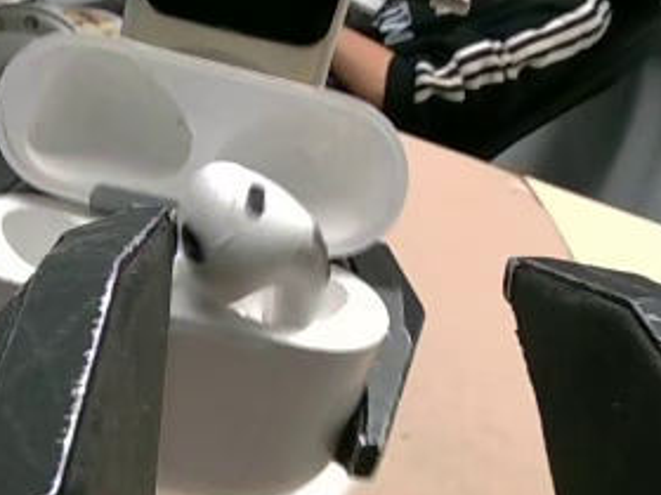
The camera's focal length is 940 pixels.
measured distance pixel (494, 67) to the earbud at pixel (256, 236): 115.6 centimeters
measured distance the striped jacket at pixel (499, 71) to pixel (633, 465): 120.0 centimeters
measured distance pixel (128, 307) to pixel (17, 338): 1.1 centimeters
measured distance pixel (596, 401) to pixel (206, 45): 11.9 centimeters
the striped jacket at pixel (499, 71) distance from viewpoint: 123.2 centimeters
